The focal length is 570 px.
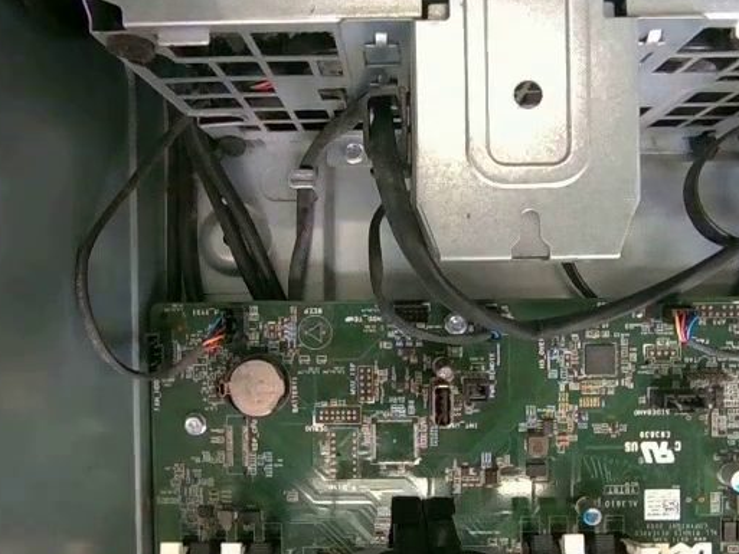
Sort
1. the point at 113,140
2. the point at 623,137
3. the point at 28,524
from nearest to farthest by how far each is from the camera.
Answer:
the point at 623,137 < the point at 28,524 < the point at 113,140

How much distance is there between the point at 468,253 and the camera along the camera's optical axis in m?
0.123

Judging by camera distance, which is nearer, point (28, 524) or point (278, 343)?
point (28, 524)

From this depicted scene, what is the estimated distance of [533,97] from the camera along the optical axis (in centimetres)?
12.4

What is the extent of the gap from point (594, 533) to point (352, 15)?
0.178m

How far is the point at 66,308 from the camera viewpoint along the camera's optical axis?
0.162 metres

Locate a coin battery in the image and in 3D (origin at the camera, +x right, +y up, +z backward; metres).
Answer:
[257, 383], at (-0.039, -0.037, -0.200)

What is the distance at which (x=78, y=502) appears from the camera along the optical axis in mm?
165

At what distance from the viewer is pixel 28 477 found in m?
0.143

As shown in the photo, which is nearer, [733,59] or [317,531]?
[733,59]

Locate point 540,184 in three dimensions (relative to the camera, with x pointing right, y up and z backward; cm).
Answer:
(3.7, 2.0, -12.2)

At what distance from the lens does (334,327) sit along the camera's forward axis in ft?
0.674

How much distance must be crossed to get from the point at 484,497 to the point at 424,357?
0.180 feet

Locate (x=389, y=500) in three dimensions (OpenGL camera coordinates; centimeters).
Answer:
(0.7, -8.0, -20.2)

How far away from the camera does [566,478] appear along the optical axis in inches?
7.86

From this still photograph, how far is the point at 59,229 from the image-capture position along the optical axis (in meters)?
0.160

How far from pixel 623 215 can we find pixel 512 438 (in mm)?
107

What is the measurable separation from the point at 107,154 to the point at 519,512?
0.186m
